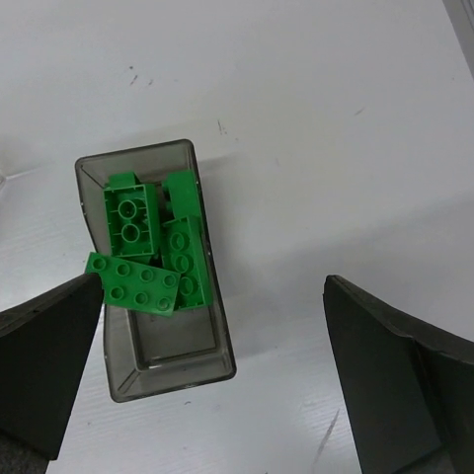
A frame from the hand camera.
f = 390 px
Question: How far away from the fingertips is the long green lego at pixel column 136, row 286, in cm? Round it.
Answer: 12

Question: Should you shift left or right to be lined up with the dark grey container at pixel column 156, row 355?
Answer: left

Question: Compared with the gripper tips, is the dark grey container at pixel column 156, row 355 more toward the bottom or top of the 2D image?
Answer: bottom

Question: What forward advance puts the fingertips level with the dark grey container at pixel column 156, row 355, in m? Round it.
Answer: 0.04

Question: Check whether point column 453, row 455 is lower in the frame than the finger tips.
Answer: yes

